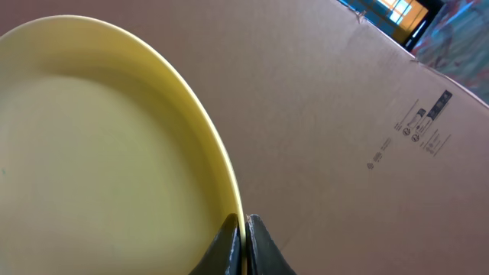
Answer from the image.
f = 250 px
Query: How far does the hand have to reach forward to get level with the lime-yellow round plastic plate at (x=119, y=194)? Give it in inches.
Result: 1.5in
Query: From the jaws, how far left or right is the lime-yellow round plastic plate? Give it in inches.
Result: Left by 2.7in
